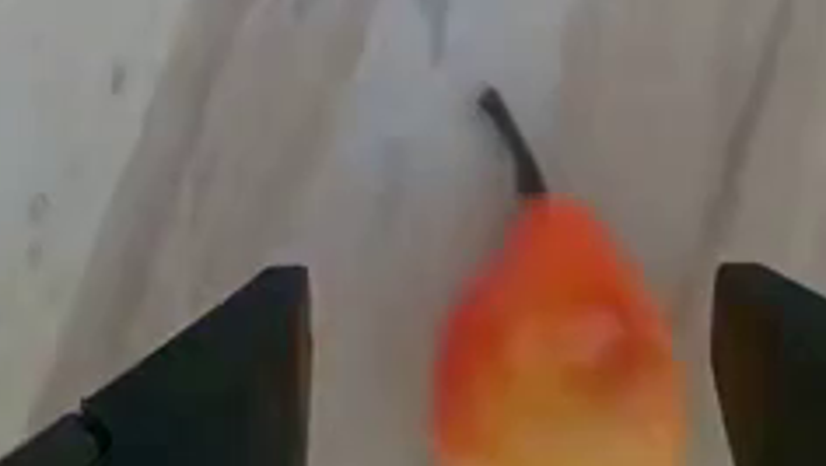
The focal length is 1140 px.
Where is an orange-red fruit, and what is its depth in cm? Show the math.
Pixel: (558, 373)
Edge pixels: (439, 355), (673, 355)
Size in the image = 673 − 439 = 234 px
Real size ≈ 2.5 cm
Depth = focal length × real size / size in the image = 1140 × 2.5 / 234 = 12.2 cm
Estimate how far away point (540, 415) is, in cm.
11.6
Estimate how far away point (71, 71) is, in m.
0.141
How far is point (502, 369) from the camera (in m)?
0.119
